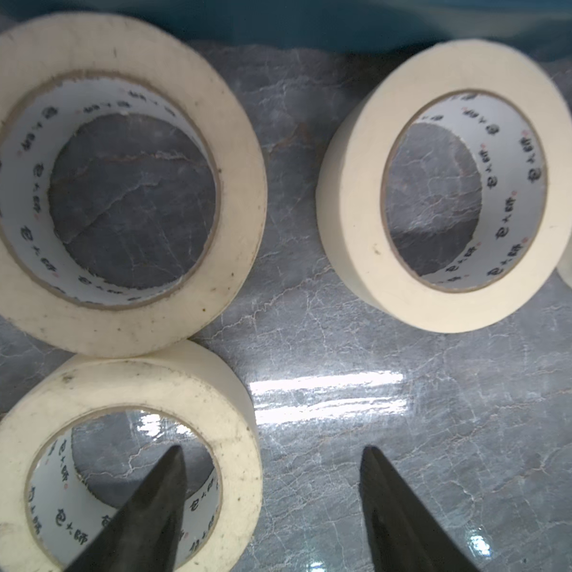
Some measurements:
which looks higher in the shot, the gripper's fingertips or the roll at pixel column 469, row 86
The roll at pixel column 469, row 86
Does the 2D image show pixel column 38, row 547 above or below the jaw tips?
Below
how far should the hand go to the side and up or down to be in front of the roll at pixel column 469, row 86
Right 8.3 centimeters, up 9.6 centimeters
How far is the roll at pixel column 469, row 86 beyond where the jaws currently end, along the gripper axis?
8.9 centimeters
